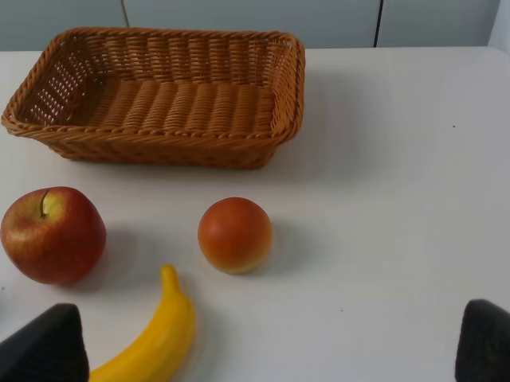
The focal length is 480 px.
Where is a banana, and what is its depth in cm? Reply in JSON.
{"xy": [155, 338], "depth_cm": 35.6}
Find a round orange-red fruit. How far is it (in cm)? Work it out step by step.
Position in the image: (235, 234)
Endpoints: (235, 197), (235, 274)
Apparent size = 274 - 197 = 77 px
True size ~ 6.6 cm
Depth = focal length * true size / apparent size = 480 * 6.6 / 77 = 41.1 cm
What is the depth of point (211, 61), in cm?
61.0
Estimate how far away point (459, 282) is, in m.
0.426
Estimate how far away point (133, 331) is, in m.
0.398
